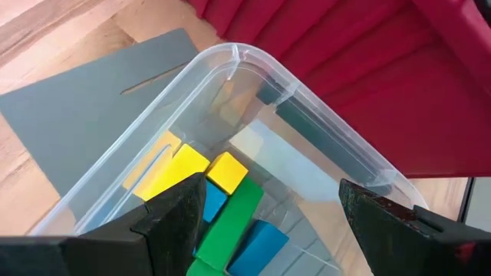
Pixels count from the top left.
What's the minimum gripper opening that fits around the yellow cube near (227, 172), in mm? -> 31 mm
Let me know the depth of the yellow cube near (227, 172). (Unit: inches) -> 9.0 in
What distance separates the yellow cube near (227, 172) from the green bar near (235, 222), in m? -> 0.048 m
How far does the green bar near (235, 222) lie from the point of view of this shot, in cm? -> 23.2 cm
